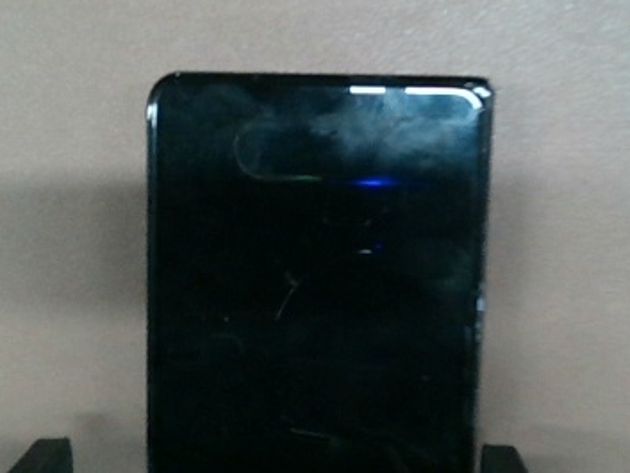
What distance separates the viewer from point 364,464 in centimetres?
14.0

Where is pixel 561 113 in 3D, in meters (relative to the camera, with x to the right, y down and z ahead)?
(0.053, -0.026, 0.146)

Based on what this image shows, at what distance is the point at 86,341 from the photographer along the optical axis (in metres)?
0.17

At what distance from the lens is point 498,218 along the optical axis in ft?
0.50

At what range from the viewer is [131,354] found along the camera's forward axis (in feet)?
0.54

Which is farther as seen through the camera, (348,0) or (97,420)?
(97,420)

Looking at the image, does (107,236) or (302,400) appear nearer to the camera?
(302,400)

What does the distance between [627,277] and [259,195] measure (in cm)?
8.3

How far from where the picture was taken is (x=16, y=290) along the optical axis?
0.541 ft

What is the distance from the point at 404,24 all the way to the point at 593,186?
0.177 ft

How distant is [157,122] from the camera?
13.5cm

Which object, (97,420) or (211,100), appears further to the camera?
(97,420)

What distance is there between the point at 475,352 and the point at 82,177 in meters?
0.10

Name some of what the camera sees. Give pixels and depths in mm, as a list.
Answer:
- long black phone (315, 331): 138 mm

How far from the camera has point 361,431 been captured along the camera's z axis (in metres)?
0.14

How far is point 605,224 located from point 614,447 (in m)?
0.05

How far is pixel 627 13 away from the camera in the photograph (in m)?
0.14

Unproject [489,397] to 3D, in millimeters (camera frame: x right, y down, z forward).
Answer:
(40, 36, 158)
